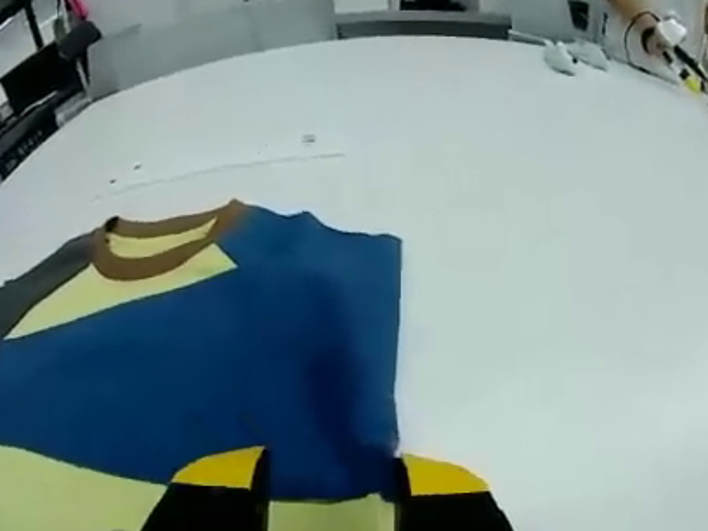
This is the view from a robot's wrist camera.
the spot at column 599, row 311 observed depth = 17.5cm
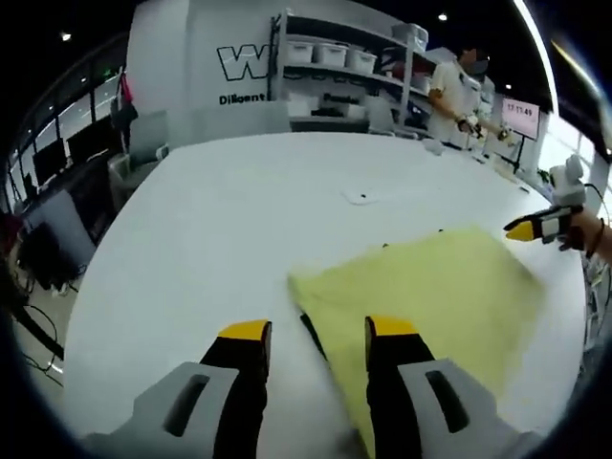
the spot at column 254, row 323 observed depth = 9.5cm
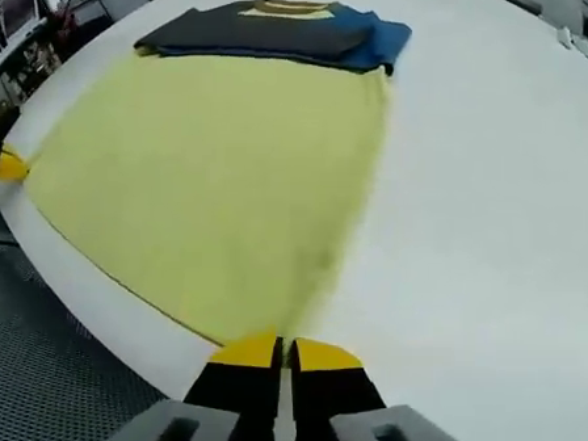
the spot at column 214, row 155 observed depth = 18.5cm
